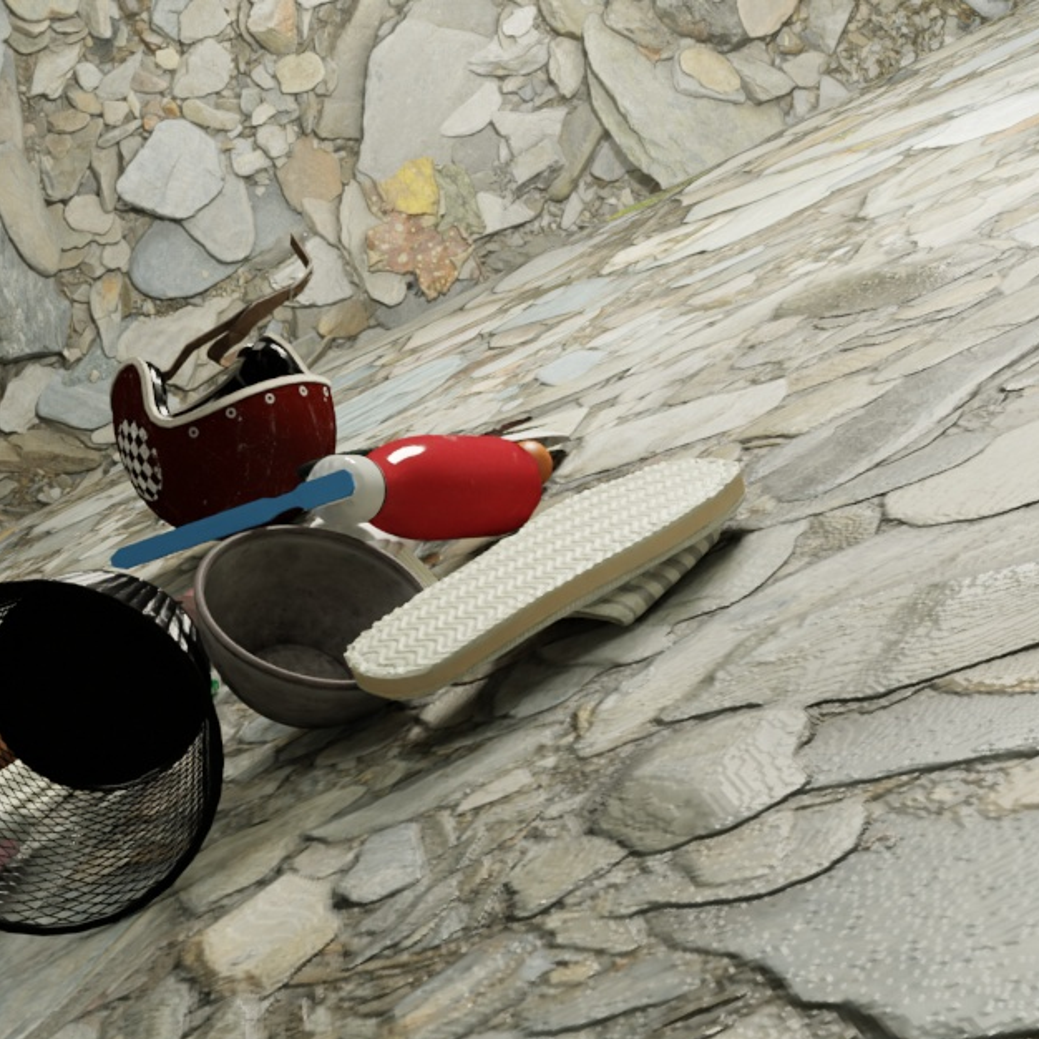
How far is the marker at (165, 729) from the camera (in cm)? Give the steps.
Edge pixels: (207, 674), (104, 787)
Real size across the line of sight: about 10.6 cm
Size in pixels = sqrt((207 - 104)^2 + (787 - 674)^2) = 153 px
Focal length: about 1520 px
Distance = focal length * real size / size in pixels = 1520 * 10.6 / 153 = 105.3 cm
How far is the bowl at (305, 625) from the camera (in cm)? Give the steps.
Edge pixels: (193, 586), (424, 586)
Real size across the line of sight: about 13.6 cm
Size in pixels = 424 - 193 = 231 px
Distance = focal length * real size / size in pixels = 1520 * 13.6 / 231 = 89.5 cm
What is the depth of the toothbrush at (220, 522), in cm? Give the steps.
Edge pixels: (112, 565), (354, 480)
Real size across the line of sight: about 15.8 cm
Size in pixels = sqrt((354 - 112)^2 + (565 - 480)^2) = 256 px
Distance = focal length * real size / size in pixels = 1520 * 15.8 / 256 = 93.8 cm
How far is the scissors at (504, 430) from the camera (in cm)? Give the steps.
Edge pixels: (349, 449), (559, 466)
Real size across the line of sight: about 16.0 cm
Size in pixels = sqrt((559 - 349)^2 + (466 - 449)^2) = 211 px
Distance = focal length * real size / size in pixels = 1520 * 16.0 / 211 = 115.3 cm
